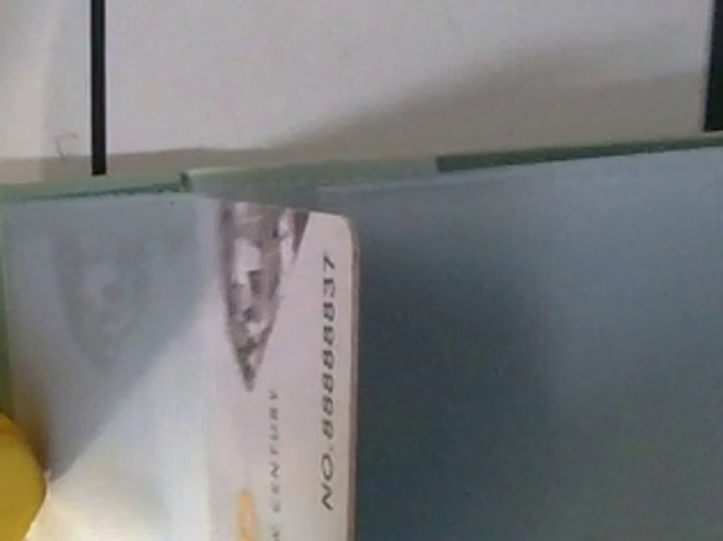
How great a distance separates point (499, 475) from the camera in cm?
10.1

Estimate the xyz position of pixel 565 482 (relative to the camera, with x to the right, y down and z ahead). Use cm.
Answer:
(2.2, 2.3, 9.6)

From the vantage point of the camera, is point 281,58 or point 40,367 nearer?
point 281,58

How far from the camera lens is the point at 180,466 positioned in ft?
0.433

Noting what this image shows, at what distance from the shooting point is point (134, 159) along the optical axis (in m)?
0.148

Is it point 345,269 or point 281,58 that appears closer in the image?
point 345,269

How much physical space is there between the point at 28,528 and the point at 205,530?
41 millimetres

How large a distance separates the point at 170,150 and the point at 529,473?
78 millimetres

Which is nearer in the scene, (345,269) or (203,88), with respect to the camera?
(345,269)

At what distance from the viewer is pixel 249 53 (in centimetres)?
13.3

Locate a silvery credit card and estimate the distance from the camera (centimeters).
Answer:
(267,425), 10.1 centimeters

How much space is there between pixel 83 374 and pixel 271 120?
5.3cm

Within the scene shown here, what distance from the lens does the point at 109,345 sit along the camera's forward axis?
14.1 centimetres

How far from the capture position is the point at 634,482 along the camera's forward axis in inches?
3.57

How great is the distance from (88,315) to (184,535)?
39 mm

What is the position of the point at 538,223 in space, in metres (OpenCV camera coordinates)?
(0.018, -0.005, 0.097)

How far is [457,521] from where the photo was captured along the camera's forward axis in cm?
10.4

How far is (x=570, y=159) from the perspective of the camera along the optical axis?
10.6cm
